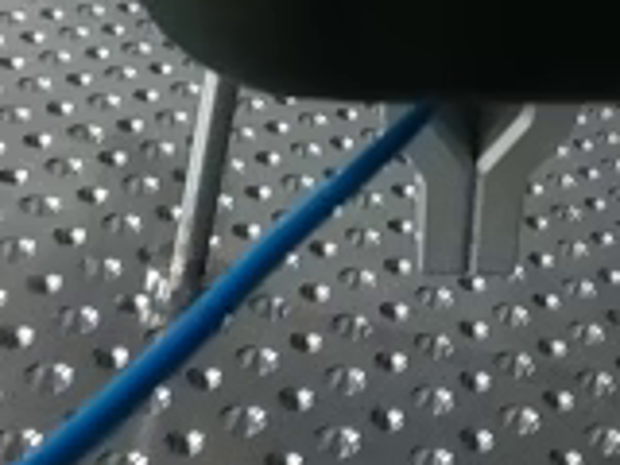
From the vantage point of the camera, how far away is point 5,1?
38.5cm

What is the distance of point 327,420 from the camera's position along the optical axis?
0.813 feet

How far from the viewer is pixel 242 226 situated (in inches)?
12.00

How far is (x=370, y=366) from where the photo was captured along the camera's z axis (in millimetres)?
266

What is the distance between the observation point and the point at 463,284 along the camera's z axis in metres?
0.305

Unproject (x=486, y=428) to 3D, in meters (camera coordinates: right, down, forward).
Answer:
(0.038, 0.043, 0.256)

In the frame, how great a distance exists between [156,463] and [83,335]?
0.040 meters

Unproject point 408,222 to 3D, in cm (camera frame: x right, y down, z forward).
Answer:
(2.7, -0.3, 32.1)

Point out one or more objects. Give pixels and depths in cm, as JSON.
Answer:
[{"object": "thin metal post", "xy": [199, 187], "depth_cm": 25.8}]

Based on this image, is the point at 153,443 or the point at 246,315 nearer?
the point at 153,443

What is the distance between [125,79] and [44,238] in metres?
0.090

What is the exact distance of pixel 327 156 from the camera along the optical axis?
1.126 ft

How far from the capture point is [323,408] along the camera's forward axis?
0.251 m

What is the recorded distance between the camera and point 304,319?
0.275 m

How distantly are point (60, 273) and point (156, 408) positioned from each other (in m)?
0.048

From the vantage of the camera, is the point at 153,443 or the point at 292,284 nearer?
the point at 153,443

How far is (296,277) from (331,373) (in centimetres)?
3.3

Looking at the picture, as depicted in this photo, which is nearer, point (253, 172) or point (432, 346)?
point (432, 346)
